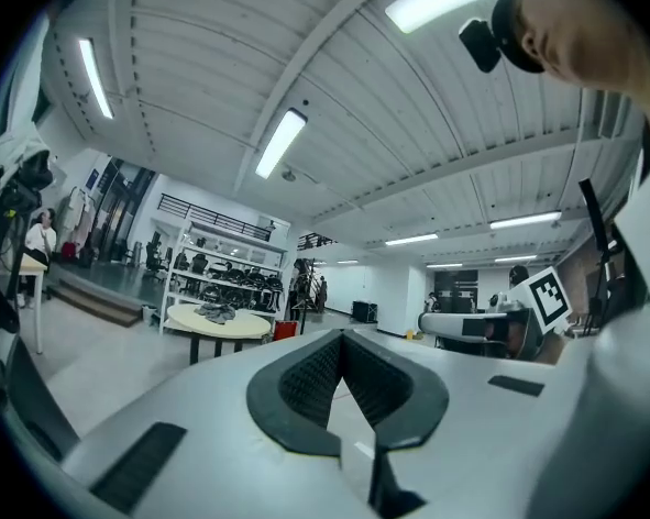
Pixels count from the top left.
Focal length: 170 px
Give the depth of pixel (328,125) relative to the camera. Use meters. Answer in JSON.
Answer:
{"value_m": 1.505}
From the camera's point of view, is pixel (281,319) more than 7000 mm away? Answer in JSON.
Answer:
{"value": false}
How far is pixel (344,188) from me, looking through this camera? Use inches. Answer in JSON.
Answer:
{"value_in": 103.2}
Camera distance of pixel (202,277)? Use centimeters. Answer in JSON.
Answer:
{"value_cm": 232.7}
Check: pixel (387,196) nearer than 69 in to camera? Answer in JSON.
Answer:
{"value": false}
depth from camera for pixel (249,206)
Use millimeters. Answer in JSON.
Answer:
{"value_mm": 3253}
